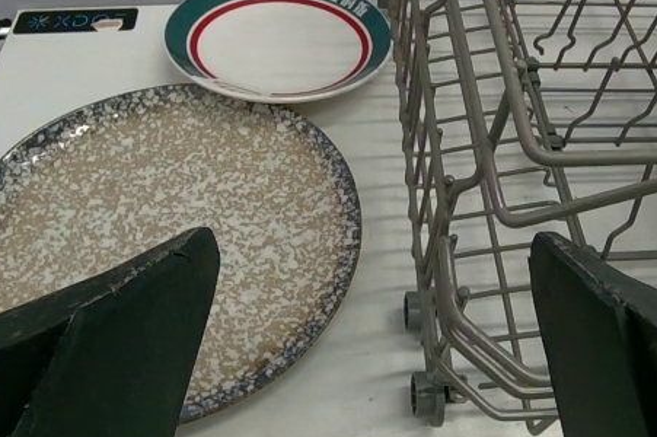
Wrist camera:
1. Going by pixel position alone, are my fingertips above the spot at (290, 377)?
Yes.
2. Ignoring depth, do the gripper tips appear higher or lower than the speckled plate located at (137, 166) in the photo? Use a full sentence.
In the photo, the gripper tips appear lower than the speckled plate located at (137, 166).
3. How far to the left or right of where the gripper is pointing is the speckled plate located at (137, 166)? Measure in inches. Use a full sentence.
Centering the tool tip on the speckled plate located at (137, 166) calls for a sideways translation of 7.5 in to the left.
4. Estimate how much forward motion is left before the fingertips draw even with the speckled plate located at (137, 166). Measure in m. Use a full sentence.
Measured along the approach axis, the fingertips are short of the speckled plate located at (137, 166) by 0.200 m.
